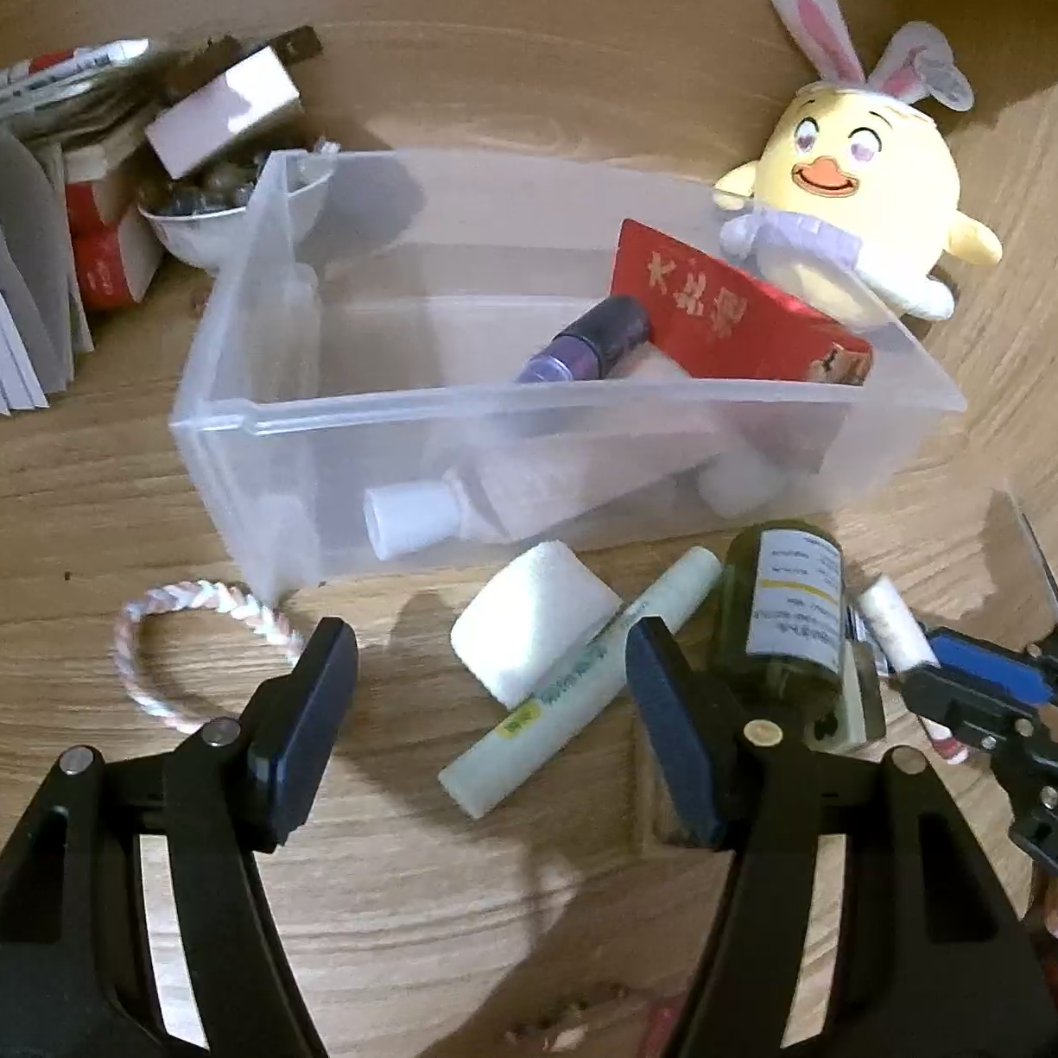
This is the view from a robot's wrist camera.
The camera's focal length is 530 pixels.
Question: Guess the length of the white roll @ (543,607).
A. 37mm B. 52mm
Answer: A

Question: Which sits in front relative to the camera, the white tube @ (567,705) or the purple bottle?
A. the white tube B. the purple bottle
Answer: A

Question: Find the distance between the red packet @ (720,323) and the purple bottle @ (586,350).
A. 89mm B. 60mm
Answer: B

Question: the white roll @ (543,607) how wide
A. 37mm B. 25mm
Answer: B

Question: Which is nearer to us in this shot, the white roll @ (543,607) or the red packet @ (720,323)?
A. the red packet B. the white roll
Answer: B

